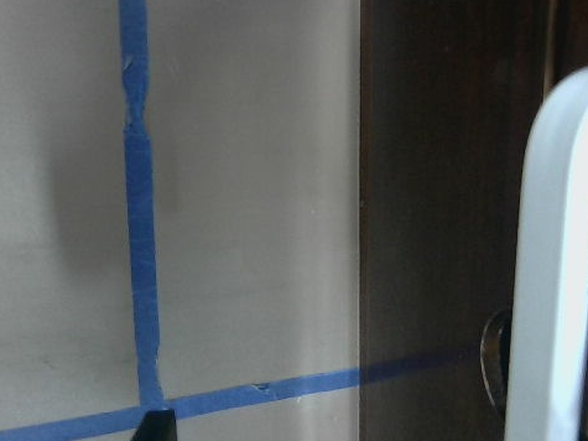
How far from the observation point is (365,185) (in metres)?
0.261

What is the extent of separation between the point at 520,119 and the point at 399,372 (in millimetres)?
123

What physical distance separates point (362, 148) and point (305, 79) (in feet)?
0.133

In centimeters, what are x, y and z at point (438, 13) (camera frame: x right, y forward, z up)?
(5.3, 20.6, 7.5)

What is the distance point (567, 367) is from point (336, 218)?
0.501 ft

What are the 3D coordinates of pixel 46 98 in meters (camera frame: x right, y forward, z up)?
(-0.095, 0.220, 0.047)

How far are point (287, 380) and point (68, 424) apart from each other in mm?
98

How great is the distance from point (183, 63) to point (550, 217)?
0.527ft

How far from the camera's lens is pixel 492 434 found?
0.200 m

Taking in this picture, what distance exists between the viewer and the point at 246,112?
9.68 inches

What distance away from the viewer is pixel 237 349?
10.44 inches

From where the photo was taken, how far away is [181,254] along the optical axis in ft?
0.815

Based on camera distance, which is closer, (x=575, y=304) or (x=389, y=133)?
(x=575, y=304)

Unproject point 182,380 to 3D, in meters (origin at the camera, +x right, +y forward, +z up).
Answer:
(-0.050, 0.260, -0.072)

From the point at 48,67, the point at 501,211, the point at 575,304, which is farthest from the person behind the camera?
the point at 48,67

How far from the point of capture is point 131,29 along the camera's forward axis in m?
0.225

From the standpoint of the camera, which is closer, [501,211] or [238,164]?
[501,211]

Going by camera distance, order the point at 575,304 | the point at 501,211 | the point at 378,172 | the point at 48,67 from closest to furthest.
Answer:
the point at 575,304 → the point at 501,211 → the point at 48,67 → the point at 378,172

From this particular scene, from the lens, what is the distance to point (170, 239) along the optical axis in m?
0.246

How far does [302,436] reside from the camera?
11.25 inches

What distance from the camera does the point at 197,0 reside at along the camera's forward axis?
230 millimetres

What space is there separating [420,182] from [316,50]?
77 mm
